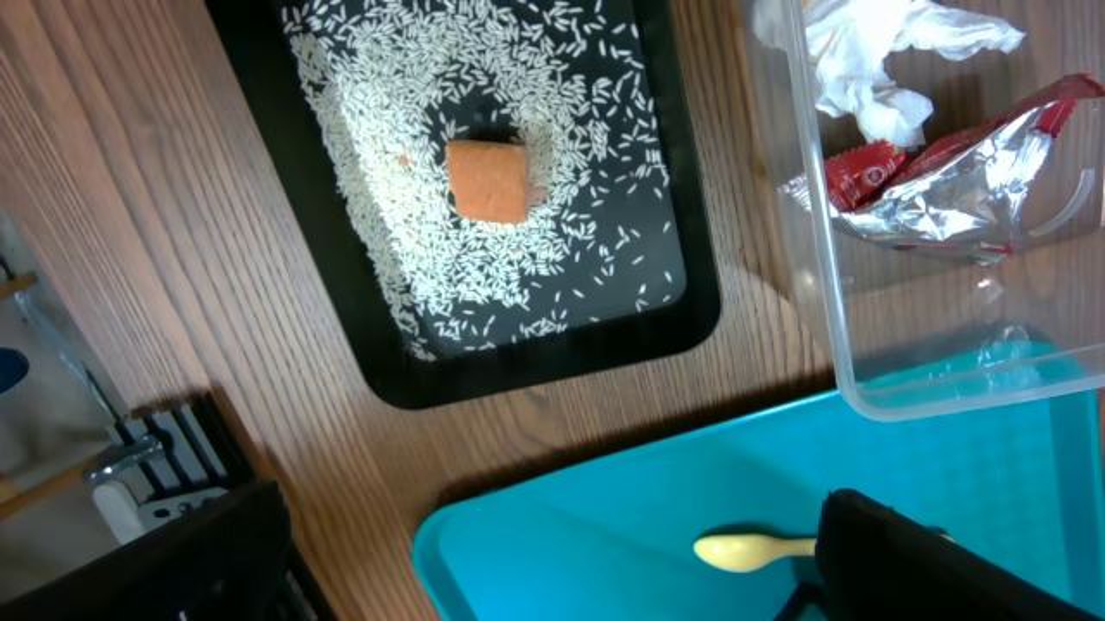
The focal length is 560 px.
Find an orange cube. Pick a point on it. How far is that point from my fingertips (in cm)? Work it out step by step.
Where the fingertips would meet: at (548, 510), depth: about 9.5 cm
Orange cube: at (486, 164), depth: about 26.4 cm
Forward = object depth - fingertip depth = 26.4 - 9.5 = 16.9 cm
Right of the fingertips: about -3.1 cm
Down from the fingertips: about -10.3 cm
Distance = sqrt(forward^2 + right^2 + down^2) = sqrt(16.9^2 + (-3.1)^2 + (-10.3)^2) = 20.0 cm
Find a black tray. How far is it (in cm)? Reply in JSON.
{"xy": [411, 382], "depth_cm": 31.6}
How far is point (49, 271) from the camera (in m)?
0.326
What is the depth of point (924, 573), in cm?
7.0
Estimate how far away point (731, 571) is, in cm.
37.4
